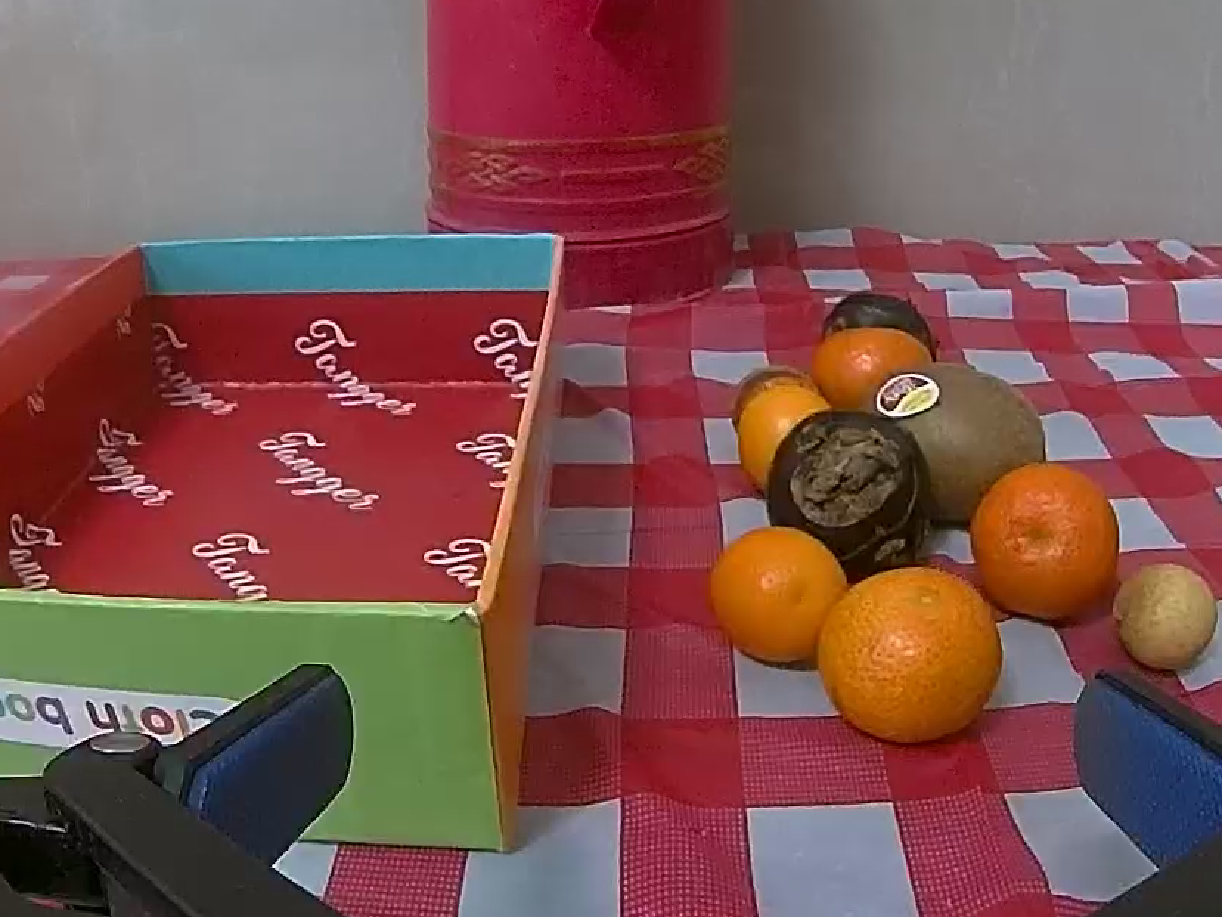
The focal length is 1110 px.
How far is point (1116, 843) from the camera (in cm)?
20.0
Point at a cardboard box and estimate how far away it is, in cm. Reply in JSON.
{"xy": [238, 461], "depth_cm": 34.1}
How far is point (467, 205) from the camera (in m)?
0.483
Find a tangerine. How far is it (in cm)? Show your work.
Location: (1041, 527)
Edge pixels: (1044, 462), (1044, 619)
Span in pixels = 619 - 462 = 157 px
True span ≈ 4.0 cm
Distance from the camera = focal length * true span / span in pixels = 1110 * 4.0 / 157 = 28.3 cm
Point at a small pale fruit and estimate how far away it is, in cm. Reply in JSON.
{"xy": [1163, 607], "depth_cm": 24.6}
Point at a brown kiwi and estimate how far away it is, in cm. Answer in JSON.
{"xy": [976, 427], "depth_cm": 30.3}
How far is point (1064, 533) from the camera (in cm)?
26.4
